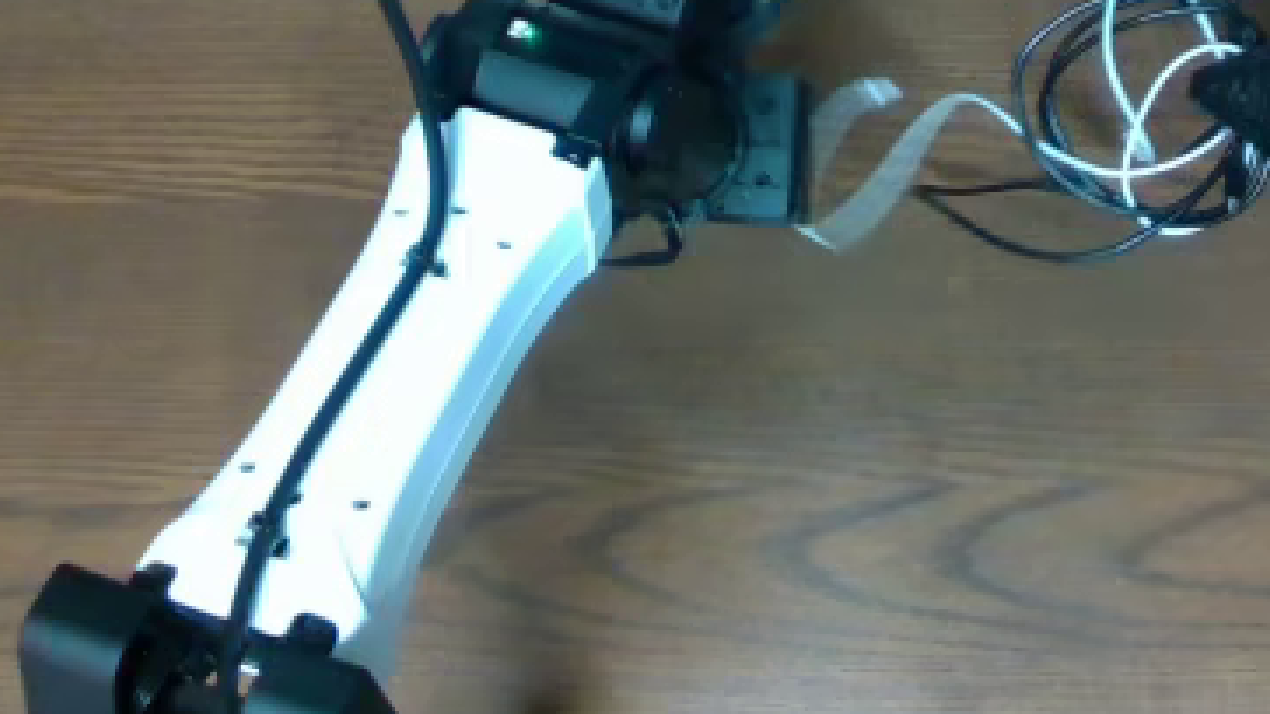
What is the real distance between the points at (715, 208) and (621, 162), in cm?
16.8
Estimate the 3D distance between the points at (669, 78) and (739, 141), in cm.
15.5
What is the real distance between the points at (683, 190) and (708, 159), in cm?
1.8
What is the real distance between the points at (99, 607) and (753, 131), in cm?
35.5
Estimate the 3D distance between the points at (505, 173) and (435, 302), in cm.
5.0
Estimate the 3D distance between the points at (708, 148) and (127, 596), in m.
0.30
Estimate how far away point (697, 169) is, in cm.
65.3
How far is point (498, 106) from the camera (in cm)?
51.2
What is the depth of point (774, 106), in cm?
69.6
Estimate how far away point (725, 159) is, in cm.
67.9
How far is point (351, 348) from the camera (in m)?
0.47
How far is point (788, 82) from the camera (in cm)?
69.5
